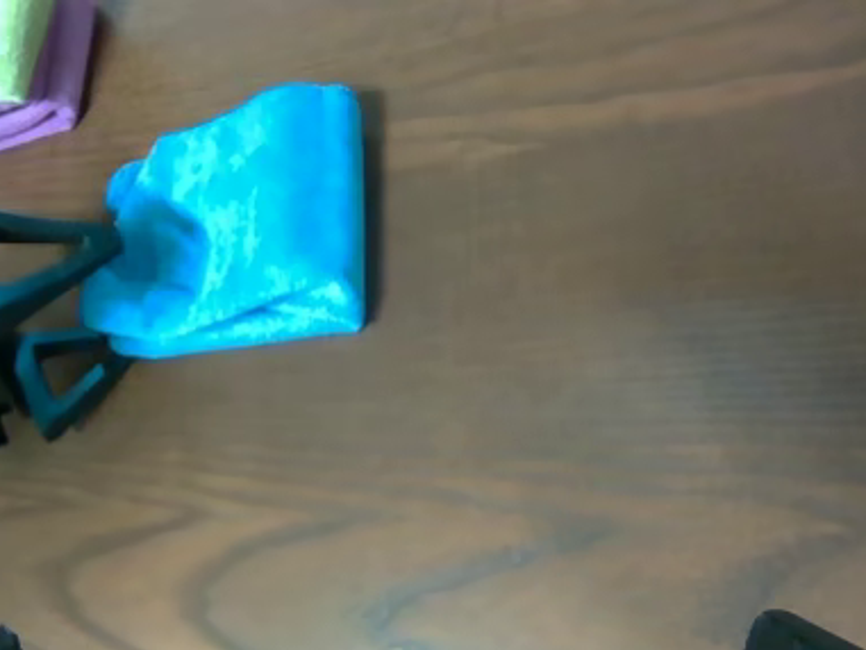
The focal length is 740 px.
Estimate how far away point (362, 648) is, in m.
0.31
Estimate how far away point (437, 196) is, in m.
0.36
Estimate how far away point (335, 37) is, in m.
0.43
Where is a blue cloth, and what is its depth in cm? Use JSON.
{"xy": [235, 273], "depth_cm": 35.5}
